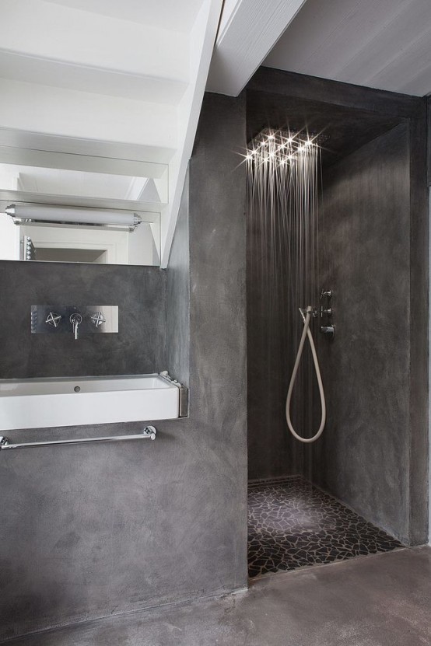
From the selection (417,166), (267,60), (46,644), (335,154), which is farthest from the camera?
(335,154)

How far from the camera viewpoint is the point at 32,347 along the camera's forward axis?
7.23 ft

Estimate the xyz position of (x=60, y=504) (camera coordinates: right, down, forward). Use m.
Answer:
(-0.61, 0.71, 1.73)

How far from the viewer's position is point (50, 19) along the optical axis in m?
1.63

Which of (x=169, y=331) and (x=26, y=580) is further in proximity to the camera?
(x=169, y=331)

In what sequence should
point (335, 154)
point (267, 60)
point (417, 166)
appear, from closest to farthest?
point (267, 60) < point (417, 166) < point (335, 154)

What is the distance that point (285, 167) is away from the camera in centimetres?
263

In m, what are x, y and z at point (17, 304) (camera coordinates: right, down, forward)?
(-0.97, -0.09, 2.18)

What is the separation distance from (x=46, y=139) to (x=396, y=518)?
2601 millimetres

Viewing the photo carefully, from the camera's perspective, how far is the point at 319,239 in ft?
10.5

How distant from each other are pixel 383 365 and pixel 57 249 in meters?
1.90

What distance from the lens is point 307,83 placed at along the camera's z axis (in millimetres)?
2182

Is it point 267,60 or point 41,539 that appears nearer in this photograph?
point 41,539

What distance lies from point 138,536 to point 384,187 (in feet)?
7.39

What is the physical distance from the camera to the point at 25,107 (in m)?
1.78

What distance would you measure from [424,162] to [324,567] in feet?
7.25

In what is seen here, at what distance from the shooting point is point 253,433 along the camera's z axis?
311cm

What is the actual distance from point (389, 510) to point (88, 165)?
2.43m

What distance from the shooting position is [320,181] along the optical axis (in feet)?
9.63

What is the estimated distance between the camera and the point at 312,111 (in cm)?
229

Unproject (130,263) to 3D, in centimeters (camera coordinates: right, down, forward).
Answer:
(-44, -30, 228)

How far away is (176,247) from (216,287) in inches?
13.0

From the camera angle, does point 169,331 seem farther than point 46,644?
Yes
